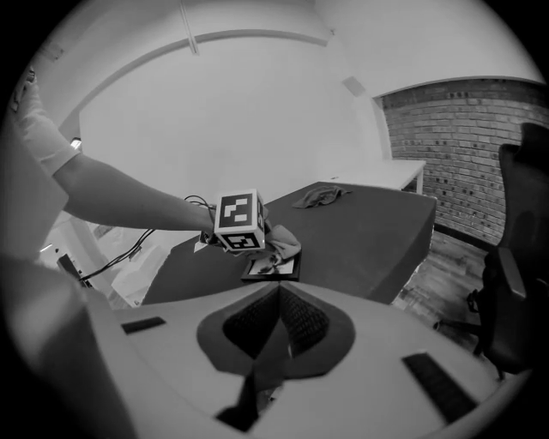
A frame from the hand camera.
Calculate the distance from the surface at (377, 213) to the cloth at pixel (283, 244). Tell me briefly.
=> About 36.3 centimeters, straight-line.
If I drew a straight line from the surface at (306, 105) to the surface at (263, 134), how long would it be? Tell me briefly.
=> 45.7 centimeters
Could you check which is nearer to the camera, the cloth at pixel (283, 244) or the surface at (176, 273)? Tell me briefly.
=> The cloth at pixel (283, 244) is nearer.
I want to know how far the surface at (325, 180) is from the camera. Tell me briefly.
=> 99.0 centimeters.
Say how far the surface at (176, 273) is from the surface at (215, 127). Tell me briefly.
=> My estimate is 83.9 centimeters.
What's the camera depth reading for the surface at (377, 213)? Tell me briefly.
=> It's 39.7 centimeters away.
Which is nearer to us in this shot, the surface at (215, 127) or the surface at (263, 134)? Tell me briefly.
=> That's the surface at (215, 127).
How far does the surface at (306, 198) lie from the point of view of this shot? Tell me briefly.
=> That's 72.5 centimeters.
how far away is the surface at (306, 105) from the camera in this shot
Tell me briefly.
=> Close to 81.7 centimeters.
